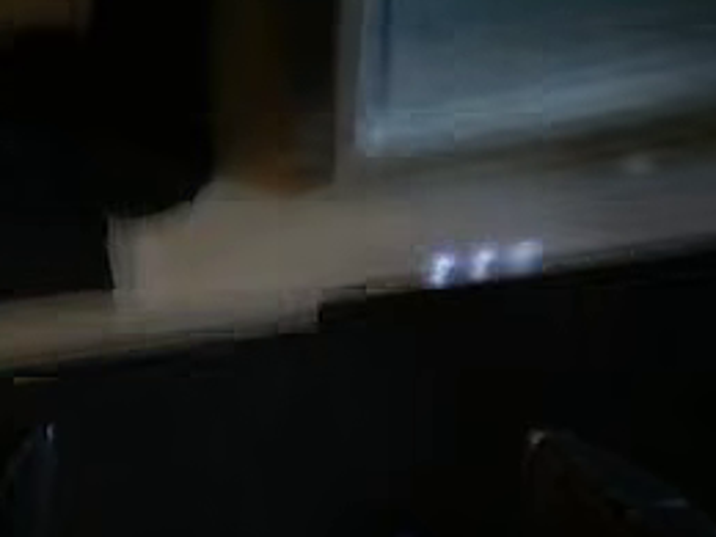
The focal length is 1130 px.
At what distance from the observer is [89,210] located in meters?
0.66

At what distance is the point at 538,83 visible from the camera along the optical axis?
1.915ft

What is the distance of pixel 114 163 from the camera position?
661 millimetres

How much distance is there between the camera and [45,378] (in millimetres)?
638

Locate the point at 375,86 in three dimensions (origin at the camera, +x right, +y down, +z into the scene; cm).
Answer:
(0.7, -8.6, 55.0)

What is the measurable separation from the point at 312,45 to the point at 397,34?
5.54 inches

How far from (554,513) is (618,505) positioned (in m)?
0.01

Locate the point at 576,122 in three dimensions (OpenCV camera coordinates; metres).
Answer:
(0.112, -0.075, 0.615)

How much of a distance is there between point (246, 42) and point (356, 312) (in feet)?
0.57

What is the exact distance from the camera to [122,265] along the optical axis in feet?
2.14

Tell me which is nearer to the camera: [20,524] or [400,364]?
[20,524]

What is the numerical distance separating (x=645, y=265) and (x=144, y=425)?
0.979ft

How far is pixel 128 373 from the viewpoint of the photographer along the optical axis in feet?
2.10

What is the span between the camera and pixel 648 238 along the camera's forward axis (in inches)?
26.17

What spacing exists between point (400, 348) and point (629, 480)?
1.797 feet

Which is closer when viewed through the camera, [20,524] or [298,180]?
[20,524]

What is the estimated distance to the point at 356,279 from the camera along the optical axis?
25.80 inches

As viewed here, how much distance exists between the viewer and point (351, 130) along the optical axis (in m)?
0.54

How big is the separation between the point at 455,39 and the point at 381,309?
0.17 m

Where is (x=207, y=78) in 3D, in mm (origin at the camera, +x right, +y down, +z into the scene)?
(-90, -113, 671)
